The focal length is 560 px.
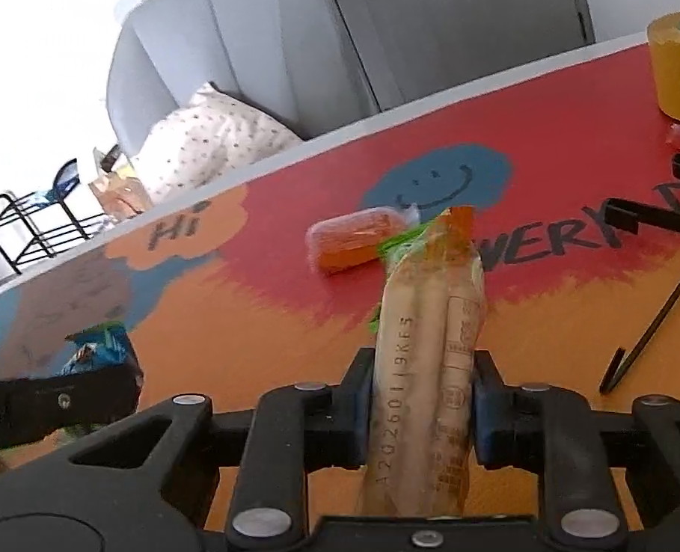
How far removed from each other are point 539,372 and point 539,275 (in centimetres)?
5.5

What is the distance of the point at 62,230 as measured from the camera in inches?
89.43

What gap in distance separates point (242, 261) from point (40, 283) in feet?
0.915

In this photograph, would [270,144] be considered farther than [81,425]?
Yes

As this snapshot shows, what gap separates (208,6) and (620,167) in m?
0.893

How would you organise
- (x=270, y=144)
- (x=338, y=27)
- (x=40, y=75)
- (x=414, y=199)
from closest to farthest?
(x=414, y=199) < (x=338, y=27) < (x=270, y=144) < (x=40, y=75)

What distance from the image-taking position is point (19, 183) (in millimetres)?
2180

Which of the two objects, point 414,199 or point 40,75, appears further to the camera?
point 40,75

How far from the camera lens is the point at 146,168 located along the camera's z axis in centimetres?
91.4

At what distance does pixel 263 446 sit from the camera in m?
0.079

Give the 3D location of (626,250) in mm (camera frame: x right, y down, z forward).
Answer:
(127, -10, 228)

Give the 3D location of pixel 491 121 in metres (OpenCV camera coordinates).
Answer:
(0.103, -0.106, 0.366)

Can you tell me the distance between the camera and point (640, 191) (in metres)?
0.251

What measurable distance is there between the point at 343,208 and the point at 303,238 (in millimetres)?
33

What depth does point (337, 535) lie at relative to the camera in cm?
5.9

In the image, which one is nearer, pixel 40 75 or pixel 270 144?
pixel 270 144

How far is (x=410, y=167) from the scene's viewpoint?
0.365m

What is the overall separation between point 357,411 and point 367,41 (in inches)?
72.87

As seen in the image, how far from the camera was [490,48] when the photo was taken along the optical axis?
175.9cm

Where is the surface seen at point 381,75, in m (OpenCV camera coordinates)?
(0.131, -0.688, 1.849)

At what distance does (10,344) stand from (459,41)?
1718mm

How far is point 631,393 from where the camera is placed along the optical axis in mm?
178

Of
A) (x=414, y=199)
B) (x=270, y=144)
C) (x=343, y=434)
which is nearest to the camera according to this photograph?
(x=343, y=434)
